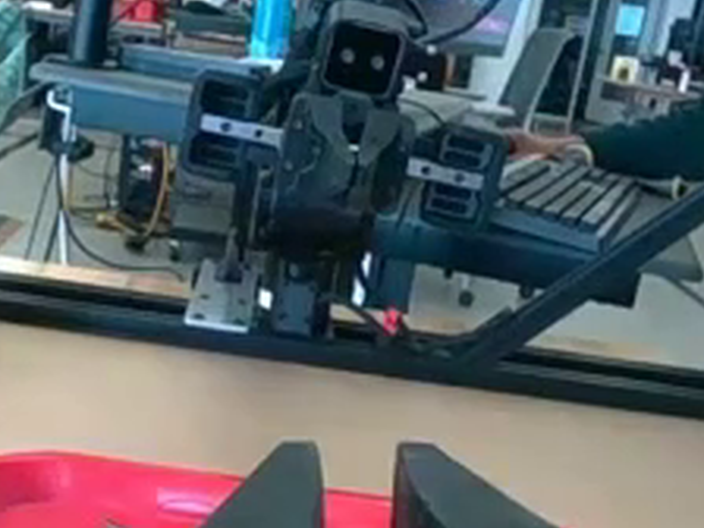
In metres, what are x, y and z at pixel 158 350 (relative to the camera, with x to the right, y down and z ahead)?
(-0.163, 0.073, 0.840)

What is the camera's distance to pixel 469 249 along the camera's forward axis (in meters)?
1.183

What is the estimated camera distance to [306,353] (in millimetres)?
868

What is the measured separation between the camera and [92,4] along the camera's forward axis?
4.541ft

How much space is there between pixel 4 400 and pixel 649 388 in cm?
54.1

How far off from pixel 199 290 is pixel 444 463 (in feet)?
2.736

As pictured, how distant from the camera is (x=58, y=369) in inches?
30.13

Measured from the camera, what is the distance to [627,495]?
71.7 centimetres

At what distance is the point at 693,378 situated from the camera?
0.938 meters

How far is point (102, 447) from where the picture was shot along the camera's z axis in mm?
649

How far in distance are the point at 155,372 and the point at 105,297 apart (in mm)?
168

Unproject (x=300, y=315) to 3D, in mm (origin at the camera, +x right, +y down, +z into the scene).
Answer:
(-46, 45, 859)

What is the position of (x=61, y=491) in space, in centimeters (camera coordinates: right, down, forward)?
(-16.0, 12.5, 54.1)

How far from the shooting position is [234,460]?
0.662 m

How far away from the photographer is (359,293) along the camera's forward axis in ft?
3.393

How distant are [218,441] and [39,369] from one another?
17.0 centimetres
